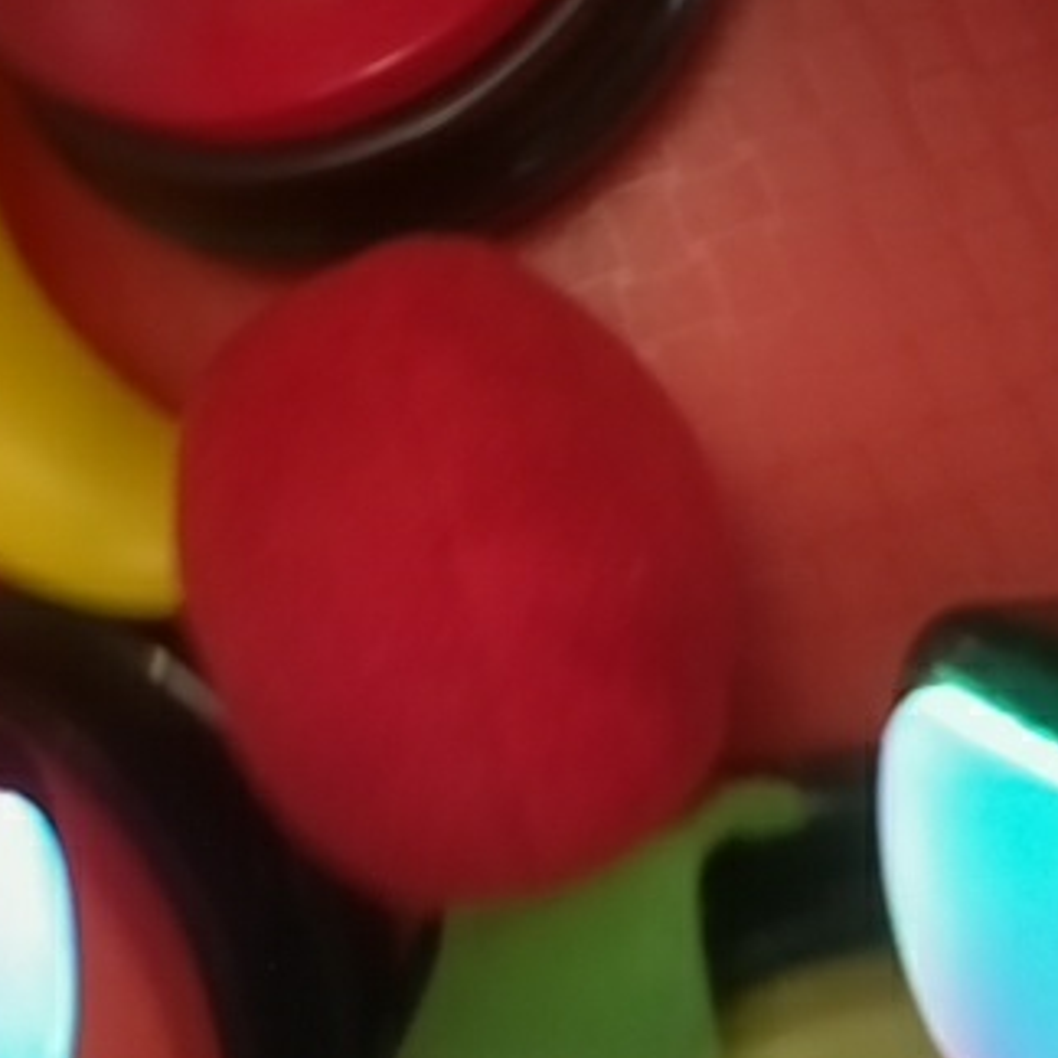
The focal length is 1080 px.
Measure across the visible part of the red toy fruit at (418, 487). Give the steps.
Actual size: about 5.1 cm
Endpoints: (325, 274), (589, 875)
Apparent size = sqrt((589 - 325)^2 + (875 - 274)^2) = 656 px
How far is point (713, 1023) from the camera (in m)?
0.079
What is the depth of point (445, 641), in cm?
7.5
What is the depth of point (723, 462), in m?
0.113
